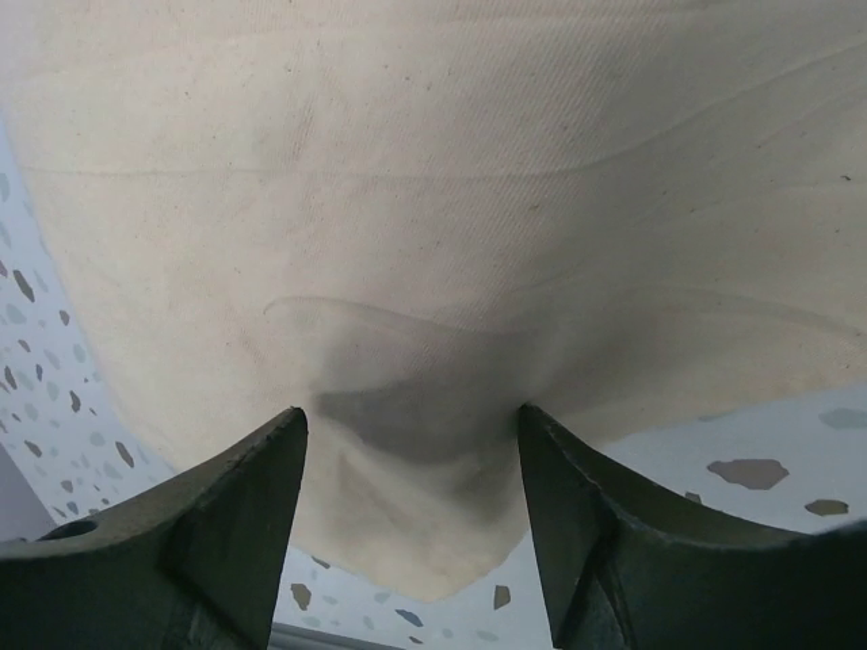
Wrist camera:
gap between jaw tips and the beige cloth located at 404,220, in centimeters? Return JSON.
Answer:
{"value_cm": 5.4}
